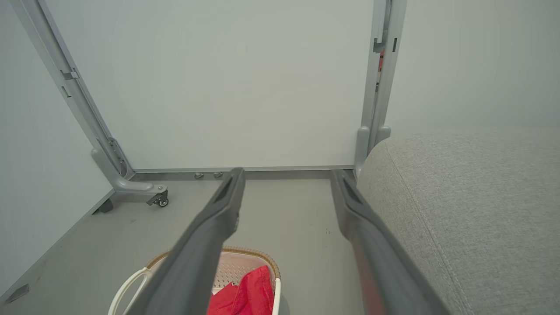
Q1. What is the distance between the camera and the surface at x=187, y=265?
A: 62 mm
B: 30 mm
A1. A

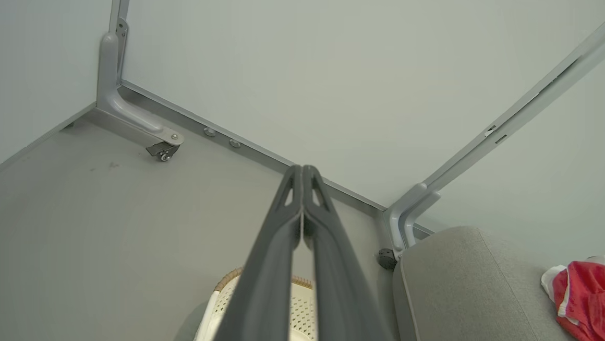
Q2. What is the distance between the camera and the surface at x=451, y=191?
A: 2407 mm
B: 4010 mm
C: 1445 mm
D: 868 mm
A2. D

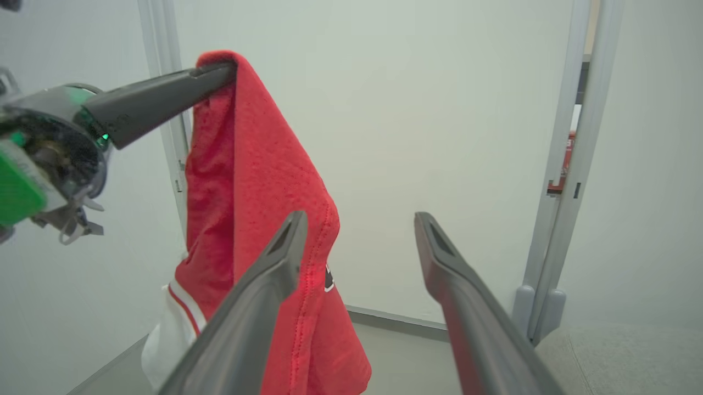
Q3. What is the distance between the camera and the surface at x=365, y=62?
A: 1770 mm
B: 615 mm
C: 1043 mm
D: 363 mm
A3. B

